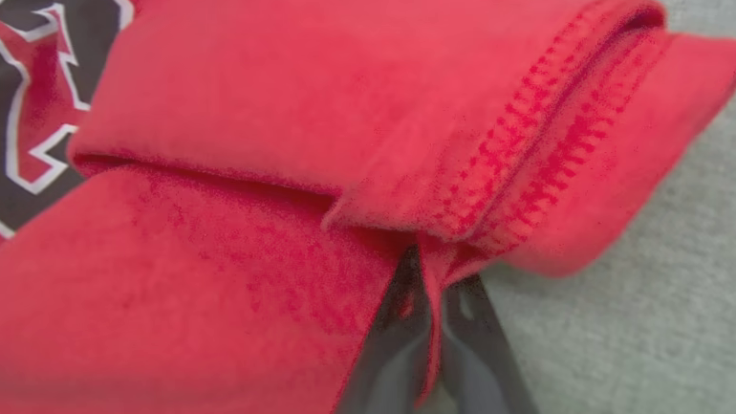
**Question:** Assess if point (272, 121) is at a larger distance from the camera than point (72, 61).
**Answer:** No

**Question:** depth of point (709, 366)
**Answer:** Roughly 6.9 centimeters

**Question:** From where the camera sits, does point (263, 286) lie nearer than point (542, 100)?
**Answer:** No

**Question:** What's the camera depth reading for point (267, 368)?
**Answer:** Roughly 9.0 centimeters

